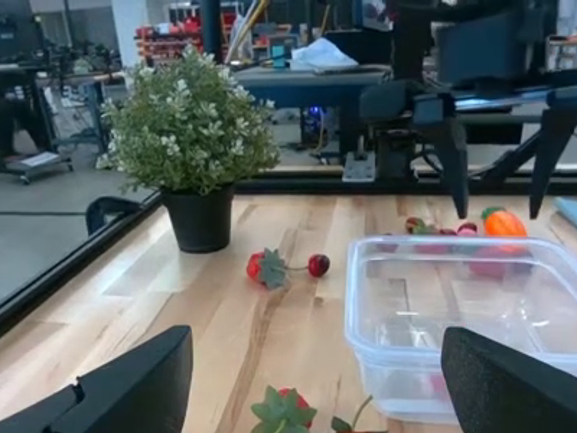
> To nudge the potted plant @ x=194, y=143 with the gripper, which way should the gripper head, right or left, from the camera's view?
left
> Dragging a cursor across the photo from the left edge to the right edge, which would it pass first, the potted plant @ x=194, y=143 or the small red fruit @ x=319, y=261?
the potted plant
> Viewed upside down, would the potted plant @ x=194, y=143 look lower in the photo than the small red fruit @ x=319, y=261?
yes
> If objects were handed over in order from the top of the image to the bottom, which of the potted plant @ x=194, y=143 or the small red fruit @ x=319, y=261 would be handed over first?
the potted plant
